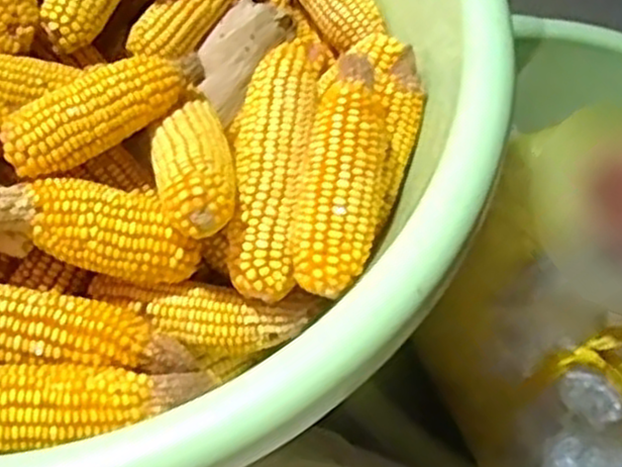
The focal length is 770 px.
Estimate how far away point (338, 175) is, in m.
0.42
